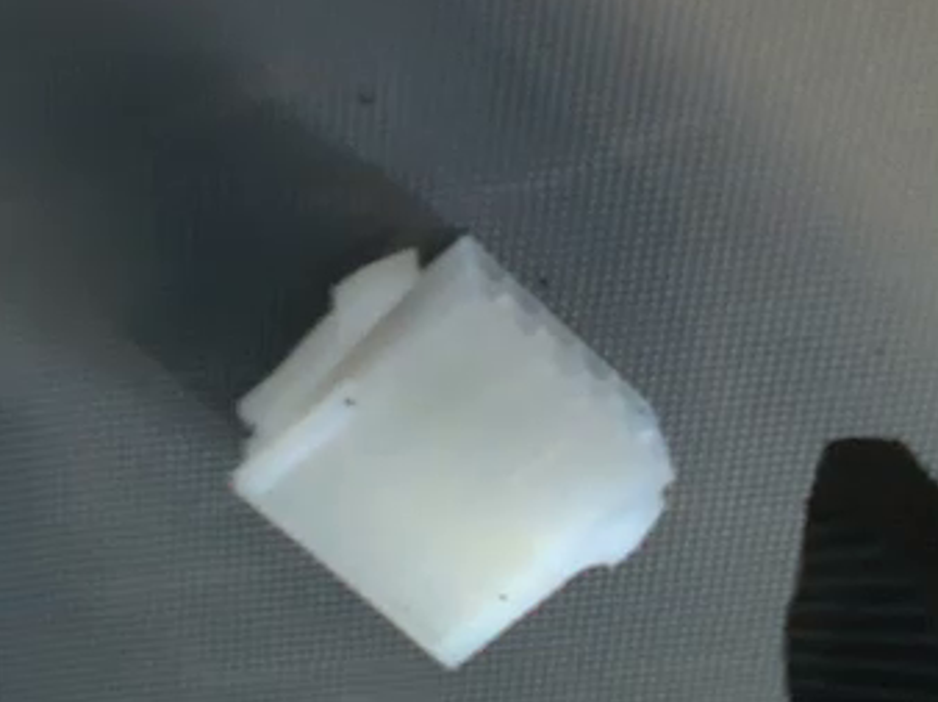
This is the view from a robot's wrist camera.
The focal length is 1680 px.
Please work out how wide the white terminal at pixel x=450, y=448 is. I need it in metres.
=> About 0.027 metres
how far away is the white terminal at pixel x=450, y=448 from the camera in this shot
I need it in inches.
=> About 4.9 inches
